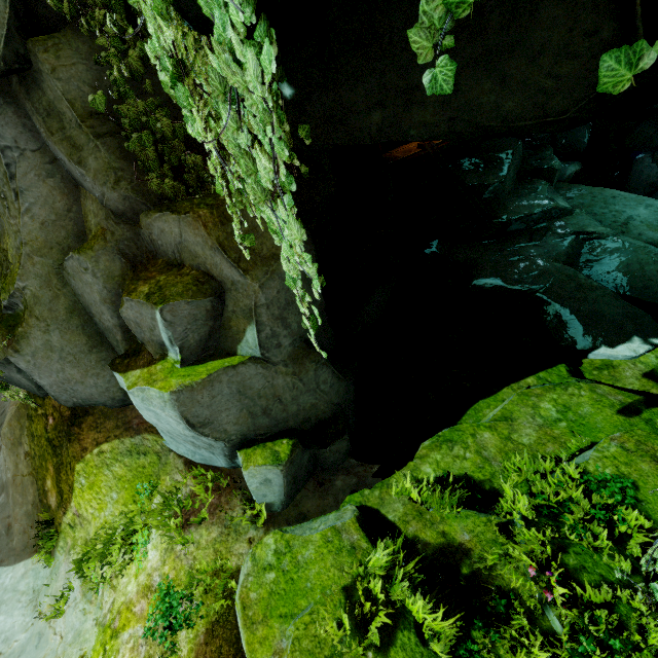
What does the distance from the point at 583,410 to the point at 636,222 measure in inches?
354

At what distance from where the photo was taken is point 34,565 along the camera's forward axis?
23.1ft

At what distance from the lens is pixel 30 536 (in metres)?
7.30

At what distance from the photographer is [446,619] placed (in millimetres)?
4137

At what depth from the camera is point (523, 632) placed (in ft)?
13.3

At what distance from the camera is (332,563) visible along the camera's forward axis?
183 inches

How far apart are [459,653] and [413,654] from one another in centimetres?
68

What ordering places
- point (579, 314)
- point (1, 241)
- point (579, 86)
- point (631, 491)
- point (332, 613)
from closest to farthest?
point (579, 86), point (332, 613), point (631, 491), point (1, 241), point (579, 314)

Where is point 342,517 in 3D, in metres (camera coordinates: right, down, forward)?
(0.22, 3.02, 5.26)

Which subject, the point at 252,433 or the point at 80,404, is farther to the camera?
the point at 80,404

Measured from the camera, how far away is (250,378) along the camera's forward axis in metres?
5.38

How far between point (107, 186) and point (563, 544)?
8146mm

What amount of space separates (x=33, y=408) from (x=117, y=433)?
7.66 ft

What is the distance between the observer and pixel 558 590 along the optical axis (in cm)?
384

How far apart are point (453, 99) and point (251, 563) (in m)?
6.07

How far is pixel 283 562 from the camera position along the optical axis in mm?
4785

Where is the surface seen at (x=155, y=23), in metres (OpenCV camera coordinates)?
(-1.26, -2.23, 2.40)

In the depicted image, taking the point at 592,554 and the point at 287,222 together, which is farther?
the point at 592,554

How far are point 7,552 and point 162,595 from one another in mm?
5159

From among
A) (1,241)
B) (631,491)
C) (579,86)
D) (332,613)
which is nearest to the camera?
(579,86)

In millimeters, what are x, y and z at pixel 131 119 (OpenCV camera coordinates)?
(-2872, -3036, 4773)

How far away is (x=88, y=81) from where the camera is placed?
475cm

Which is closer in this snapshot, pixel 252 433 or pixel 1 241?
pixel 252 433
